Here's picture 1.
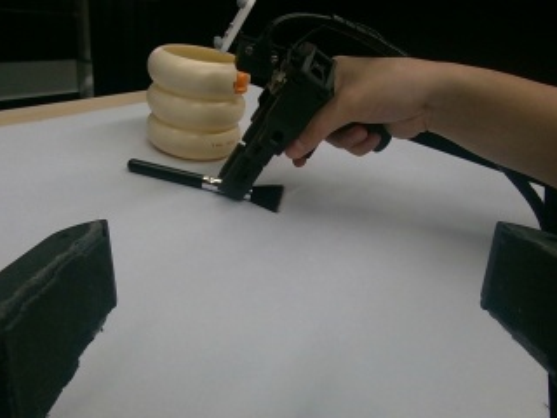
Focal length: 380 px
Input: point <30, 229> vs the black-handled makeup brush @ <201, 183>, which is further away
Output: Farther: the black-handled makeup brush @ <201, 183>
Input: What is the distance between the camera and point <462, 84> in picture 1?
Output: Roughly 11.7 inches from the viewpoint.
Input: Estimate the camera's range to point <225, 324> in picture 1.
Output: Close to 8.8 inches.
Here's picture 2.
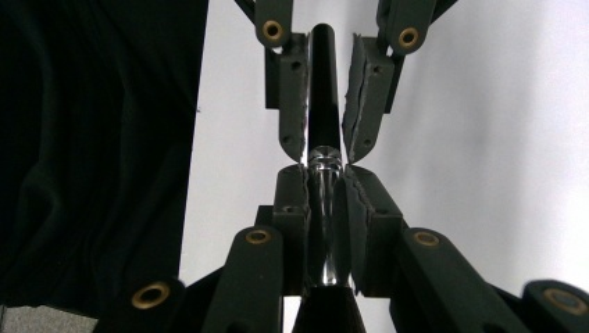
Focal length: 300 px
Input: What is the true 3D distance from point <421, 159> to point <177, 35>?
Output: Straight line: 9.3 inches.
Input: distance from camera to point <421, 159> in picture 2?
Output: Estimated at 7.2 inches.
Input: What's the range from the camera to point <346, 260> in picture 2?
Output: That's 3.2 inches.
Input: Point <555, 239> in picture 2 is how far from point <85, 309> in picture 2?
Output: Around 15.9 inches, point to point.
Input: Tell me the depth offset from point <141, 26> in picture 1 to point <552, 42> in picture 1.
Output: Something like -36.9 inches.
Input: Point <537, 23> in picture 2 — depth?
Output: Roughly 7.1 inches from the viewpoint.
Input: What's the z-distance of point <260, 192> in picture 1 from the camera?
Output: I'd say 13.7 inches.
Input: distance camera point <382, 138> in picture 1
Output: 13.0 inches or so.
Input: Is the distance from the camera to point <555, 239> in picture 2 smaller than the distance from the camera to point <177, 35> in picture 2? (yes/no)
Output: yes
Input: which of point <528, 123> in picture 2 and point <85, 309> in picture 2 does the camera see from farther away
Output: I'd go with point <85, 309> in picture 2.
